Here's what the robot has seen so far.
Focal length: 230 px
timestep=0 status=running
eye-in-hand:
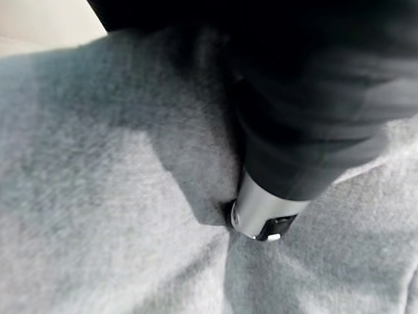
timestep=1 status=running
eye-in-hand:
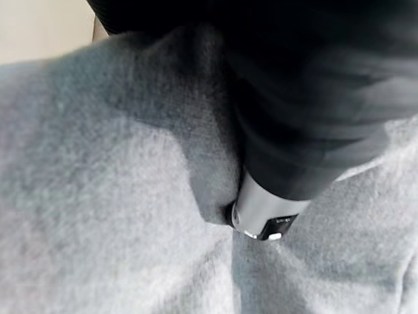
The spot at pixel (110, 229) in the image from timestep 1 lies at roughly 72 mm from the camera.
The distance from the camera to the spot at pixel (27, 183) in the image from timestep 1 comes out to 65 mm.
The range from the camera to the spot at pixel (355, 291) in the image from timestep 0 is 92 mm.
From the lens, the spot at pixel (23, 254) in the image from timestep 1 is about 61 mm away.
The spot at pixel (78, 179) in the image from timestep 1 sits 69 mm from the camera.
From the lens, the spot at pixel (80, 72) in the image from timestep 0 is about 73 mm away.
